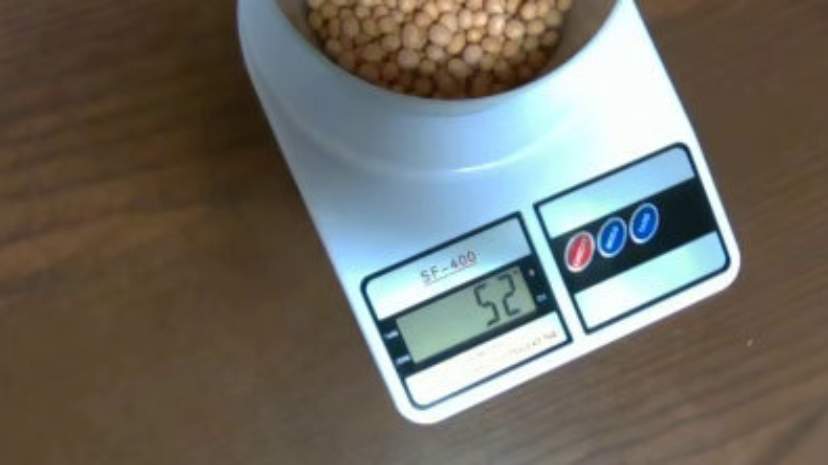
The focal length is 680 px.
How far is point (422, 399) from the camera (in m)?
0.260
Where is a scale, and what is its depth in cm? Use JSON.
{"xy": [520, 218], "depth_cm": 26.3}
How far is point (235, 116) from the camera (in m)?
0.277
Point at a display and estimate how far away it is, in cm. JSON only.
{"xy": [487, 304], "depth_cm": 26.3}
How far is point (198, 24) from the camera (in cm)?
27.9
